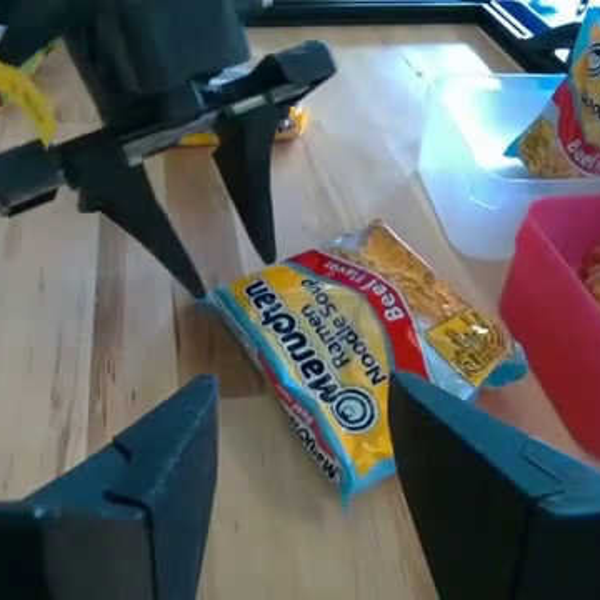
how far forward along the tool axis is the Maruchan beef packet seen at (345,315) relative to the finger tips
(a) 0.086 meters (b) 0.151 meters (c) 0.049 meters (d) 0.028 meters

b

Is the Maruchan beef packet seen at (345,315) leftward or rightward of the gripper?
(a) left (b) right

b

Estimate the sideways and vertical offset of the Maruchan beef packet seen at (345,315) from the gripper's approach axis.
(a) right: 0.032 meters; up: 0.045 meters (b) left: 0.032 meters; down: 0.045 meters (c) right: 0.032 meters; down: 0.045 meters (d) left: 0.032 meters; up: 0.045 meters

c

